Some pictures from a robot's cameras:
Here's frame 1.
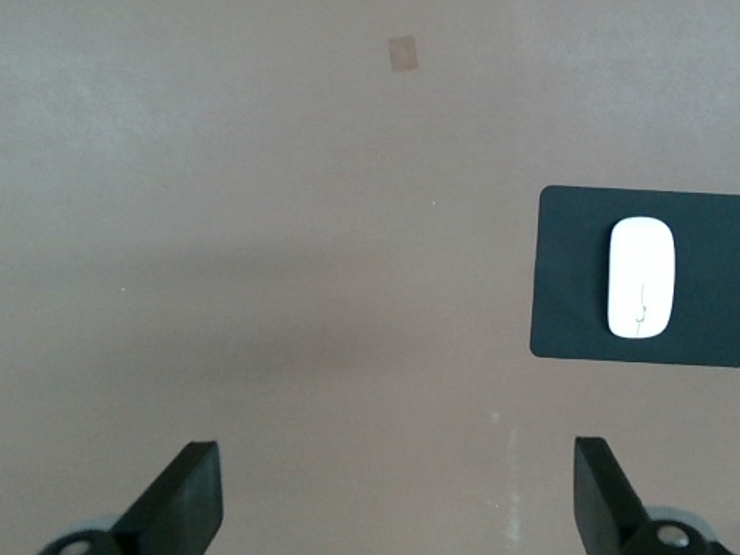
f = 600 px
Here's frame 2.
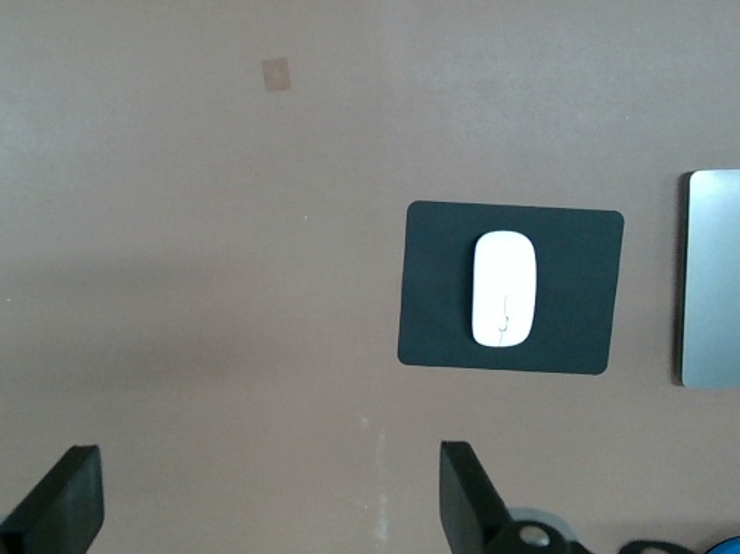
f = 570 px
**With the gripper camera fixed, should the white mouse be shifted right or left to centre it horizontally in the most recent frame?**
left

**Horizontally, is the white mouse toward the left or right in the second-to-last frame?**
right

